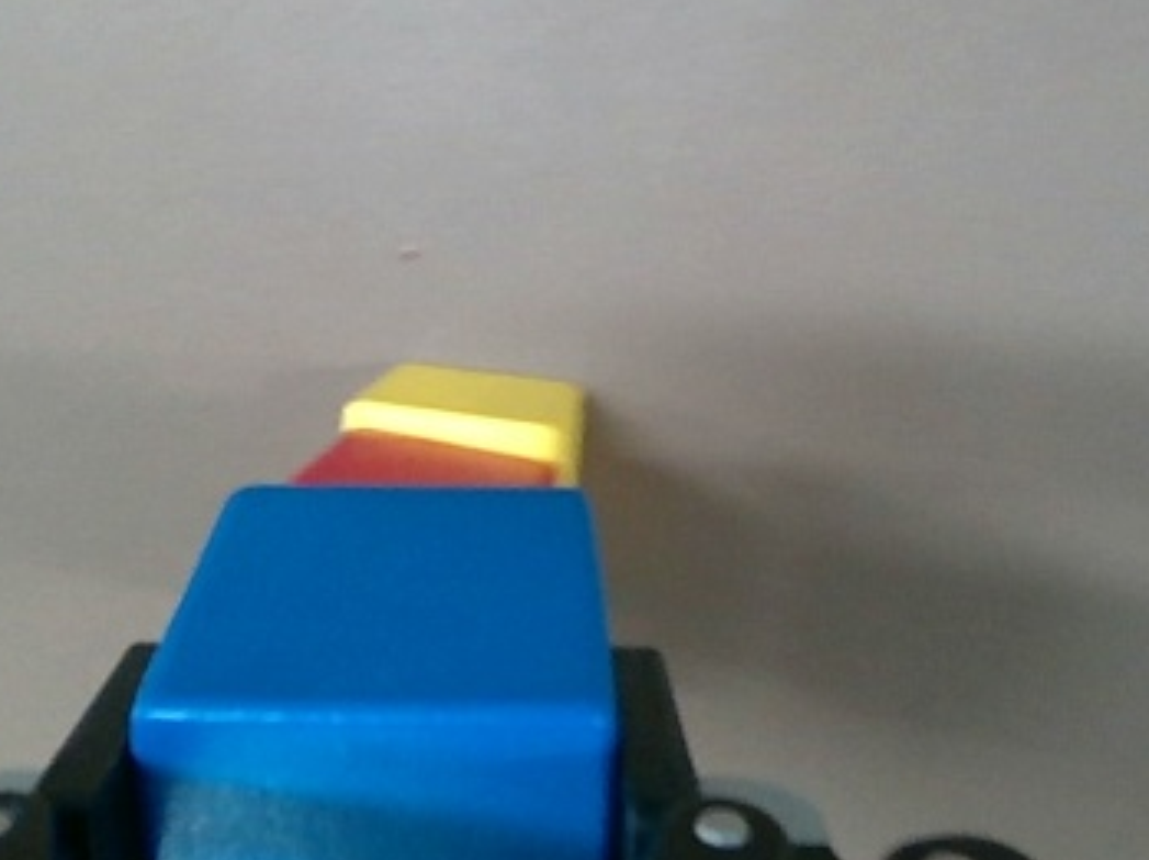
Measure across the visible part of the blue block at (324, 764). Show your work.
Physical size ≈ 4.7 cm
Edge pixels: (139, 764), (610, 764)
Size in pixels = 610 − 139 = 471 px
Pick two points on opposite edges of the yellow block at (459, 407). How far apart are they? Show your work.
Physical size ≈ 5.5 cm
Edge pixels: (370, 385), (581, 437)
Size in pixels = √((581 − 370)² + (437 − 385)²) = 217 px
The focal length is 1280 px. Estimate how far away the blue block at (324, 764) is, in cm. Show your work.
Depth = focal length × physical size / size in pixels = 1280 × 4.7 / 471 = 12.8 cm
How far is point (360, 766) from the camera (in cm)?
12.6
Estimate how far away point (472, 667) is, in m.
0.132
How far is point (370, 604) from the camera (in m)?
0.143
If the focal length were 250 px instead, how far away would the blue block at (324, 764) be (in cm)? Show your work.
Depth = focal length × physical size / size in pixels = 250 × 4.7 / 471 = 2.5 cm
